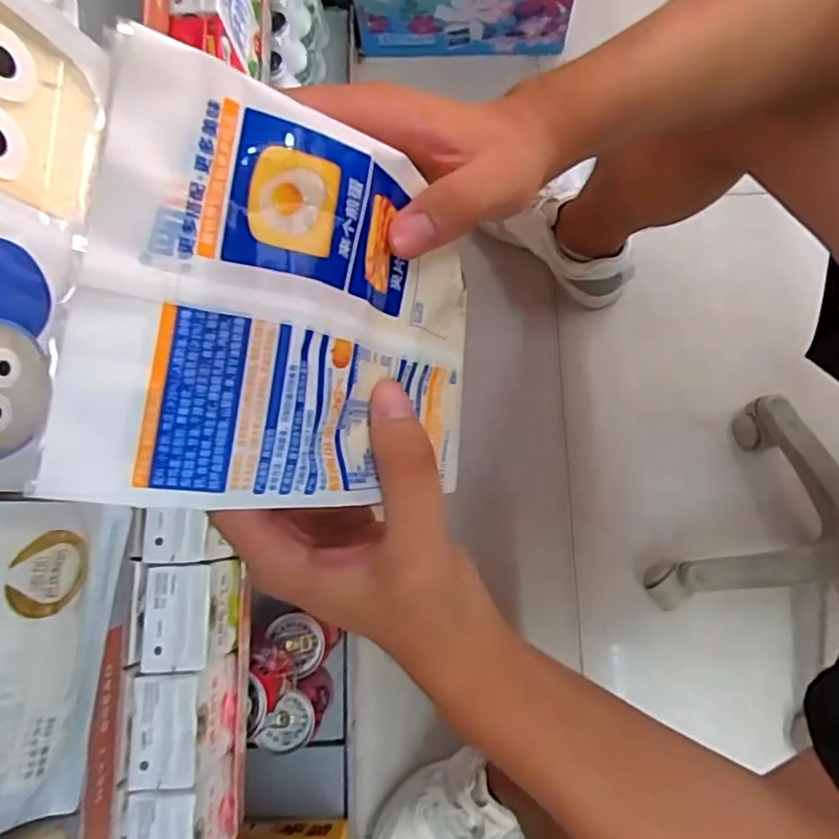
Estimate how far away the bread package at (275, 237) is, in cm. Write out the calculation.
Edges: (142, 26), (142, 508)
Physical span ≈ 15.9 cm
Span in the image = 508 − 26 = 482 px
Focal length ≈ 630 px
Depth = focal length × physical span / span in the image = 630 × 15.9 / 482 = 20.8 cm
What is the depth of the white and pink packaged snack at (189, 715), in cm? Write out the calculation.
Edges: (234, 655), (127, 790)
Physical span ≈ 11.7 cm
Span in the image = √((234 − 127)² + (790 − 655)²) = 172 px
Depth = focal length × physical span / span in the image = 630 × 11.7 / 172 = 42.9 cm
